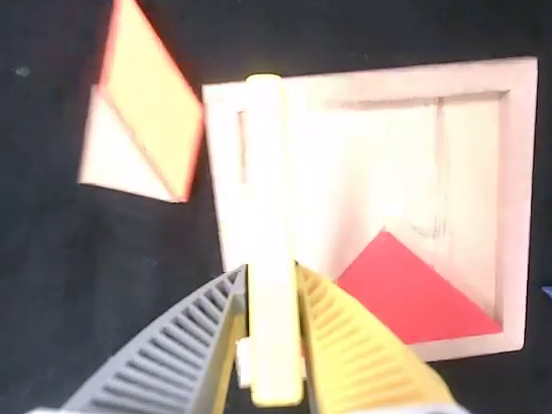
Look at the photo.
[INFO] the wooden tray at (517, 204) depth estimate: 0.185 meters
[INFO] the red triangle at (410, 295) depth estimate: 0.189 meters
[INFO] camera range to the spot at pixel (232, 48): 0.170 meters
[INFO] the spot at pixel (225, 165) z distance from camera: 0.176 meters
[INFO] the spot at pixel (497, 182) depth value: 0.184 meters
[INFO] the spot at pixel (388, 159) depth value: 0.180 meters
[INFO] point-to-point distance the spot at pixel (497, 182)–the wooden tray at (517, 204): 0.012 meters
